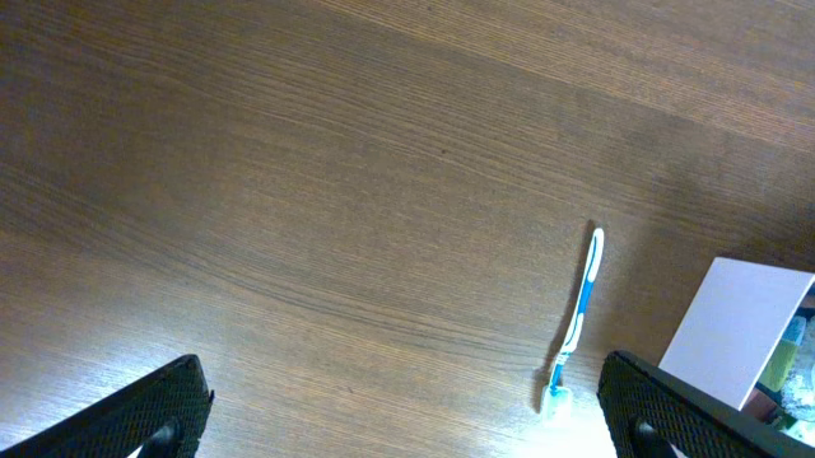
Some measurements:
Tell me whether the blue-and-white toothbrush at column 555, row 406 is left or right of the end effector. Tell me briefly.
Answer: Pretty sure it's right.
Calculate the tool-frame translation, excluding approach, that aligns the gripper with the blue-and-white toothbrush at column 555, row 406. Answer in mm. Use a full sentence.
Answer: It's 140 millimeters right and 250 millimeters down in the gripper's frame.
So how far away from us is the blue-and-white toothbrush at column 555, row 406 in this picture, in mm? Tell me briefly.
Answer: I'd say 390 millimeters.
